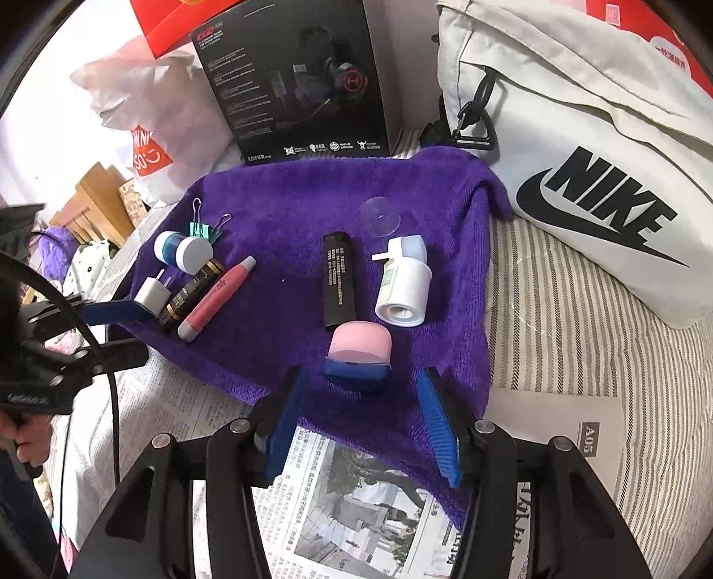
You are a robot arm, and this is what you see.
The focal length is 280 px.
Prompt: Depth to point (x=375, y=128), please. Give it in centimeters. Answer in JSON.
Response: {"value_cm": 26.6}

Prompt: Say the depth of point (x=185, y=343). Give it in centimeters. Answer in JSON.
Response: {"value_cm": 19.1}

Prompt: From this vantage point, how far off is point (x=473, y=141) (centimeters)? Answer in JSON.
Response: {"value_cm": 16.6}

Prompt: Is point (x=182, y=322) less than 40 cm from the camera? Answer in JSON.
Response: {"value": true}

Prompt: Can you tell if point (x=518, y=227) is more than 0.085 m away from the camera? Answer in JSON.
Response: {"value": true}

